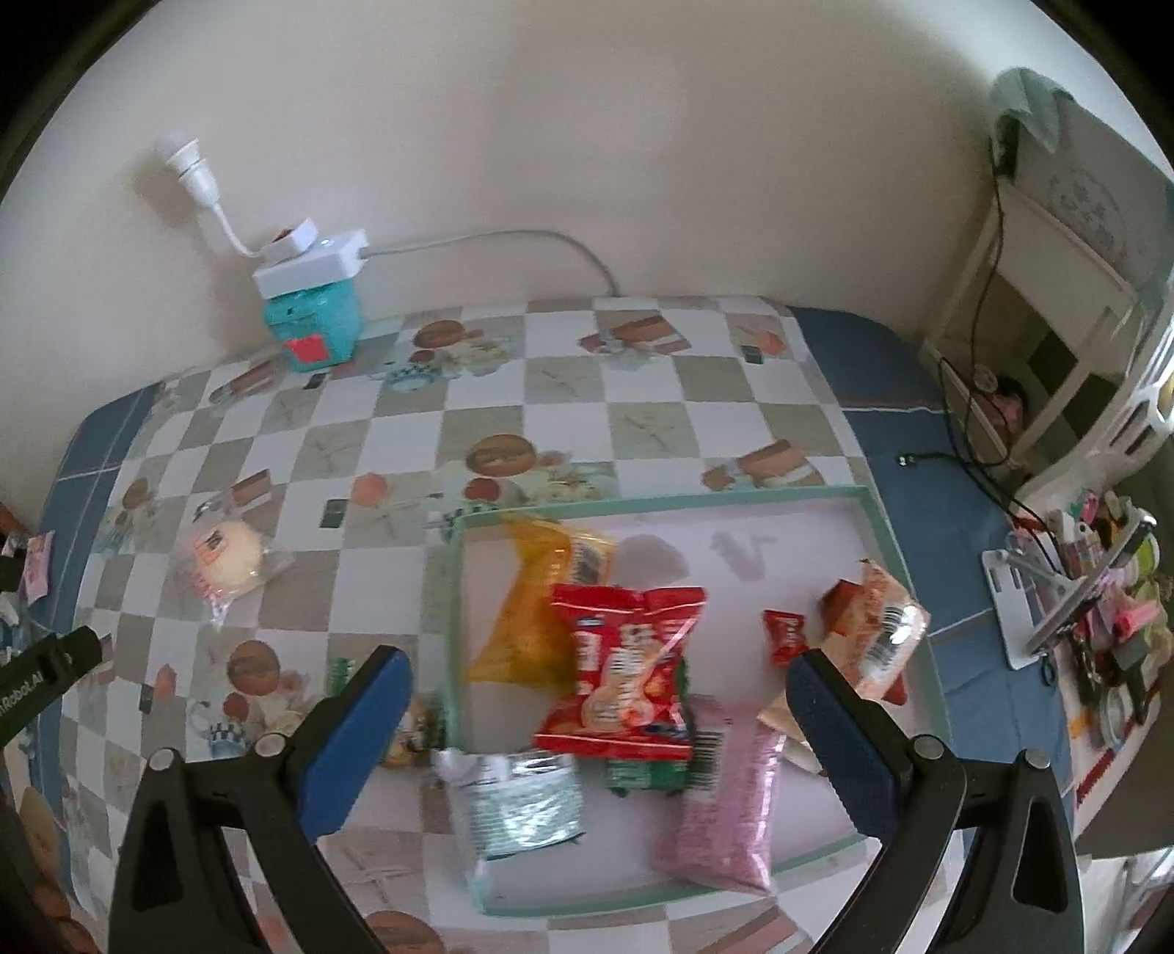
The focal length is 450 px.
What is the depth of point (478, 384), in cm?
36.7
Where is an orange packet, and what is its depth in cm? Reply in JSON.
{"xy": [525, 624], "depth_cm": 21.8}
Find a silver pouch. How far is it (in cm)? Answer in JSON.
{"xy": [514, 800], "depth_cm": 17.5}
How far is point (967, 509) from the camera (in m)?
0.32
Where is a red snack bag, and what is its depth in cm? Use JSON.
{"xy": [624, 679], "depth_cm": 18.2}
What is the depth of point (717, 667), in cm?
25.3
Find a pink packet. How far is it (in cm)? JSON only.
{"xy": [727, 800], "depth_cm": 17.9}
